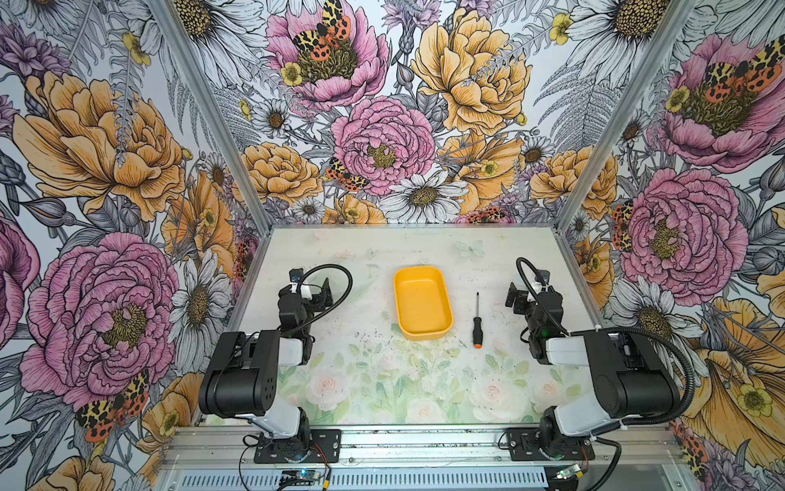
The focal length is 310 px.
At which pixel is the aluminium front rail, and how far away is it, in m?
(650, 444), 0.772 m
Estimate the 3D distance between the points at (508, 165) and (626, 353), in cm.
72.5
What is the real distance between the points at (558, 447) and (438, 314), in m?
0.444
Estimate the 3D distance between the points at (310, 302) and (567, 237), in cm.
102.8
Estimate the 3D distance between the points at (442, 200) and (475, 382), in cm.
65.2
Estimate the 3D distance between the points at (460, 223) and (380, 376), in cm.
69.5
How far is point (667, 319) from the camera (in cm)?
79.2
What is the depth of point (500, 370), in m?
0.878
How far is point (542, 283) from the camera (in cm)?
79.1
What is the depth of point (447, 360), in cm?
89.7
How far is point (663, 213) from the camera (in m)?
0.798
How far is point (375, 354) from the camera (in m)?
0.904
